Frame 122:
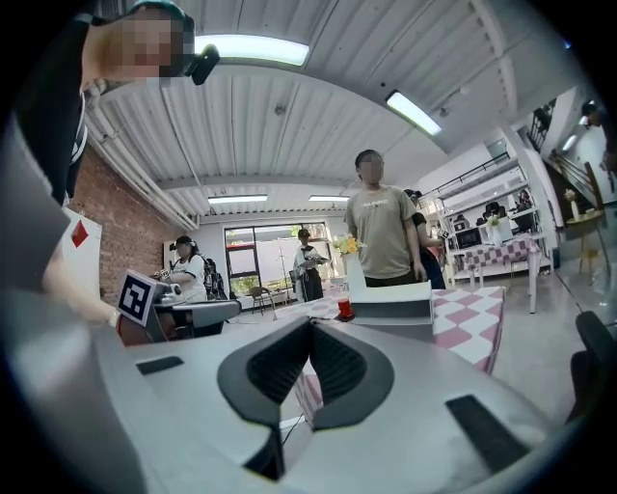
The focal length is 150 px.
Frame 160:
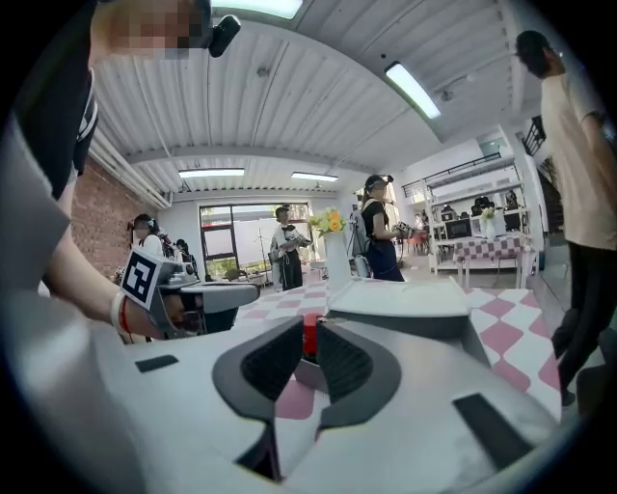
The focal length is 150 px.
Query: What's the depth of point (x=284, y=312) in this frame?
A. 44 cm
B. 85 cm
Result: A
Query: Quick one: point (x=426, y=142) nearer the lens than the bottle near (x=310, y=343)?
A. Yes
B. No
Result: B
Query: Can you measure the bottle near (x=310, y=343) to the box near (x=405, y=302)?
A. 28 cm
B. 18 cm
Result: B
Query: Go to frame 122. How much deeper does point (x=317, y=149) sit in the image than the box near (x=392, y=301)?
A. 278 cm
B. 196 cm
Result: B
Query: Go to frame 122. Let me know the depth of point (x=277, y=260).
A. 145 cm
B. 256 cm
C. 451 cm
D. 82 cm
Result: C
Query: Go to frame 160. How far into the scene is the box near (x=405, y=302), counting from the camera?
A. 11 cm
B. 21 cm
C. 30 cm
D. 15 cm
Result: B
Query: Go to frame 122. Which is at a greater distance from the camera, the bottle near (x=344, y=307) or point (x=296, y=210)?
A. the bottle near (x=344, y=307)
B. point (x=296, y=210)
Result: B
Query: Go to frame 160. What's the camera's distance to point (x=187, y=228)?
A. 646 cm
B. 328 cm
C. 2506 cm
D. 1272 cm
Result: B
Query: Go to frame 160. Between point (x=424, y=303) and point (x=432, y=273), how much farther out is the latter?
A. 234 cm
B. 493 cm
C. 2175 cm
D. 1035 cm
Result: A
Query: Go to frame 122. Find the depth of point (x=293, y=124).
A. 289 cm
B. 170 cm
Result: B
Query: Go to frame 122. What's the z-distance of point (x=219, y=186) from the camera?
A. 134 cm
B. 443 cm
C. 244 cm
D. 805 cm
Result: C
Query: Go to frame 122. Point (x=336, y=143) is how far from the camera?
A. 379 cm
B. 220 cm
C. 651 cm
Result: B
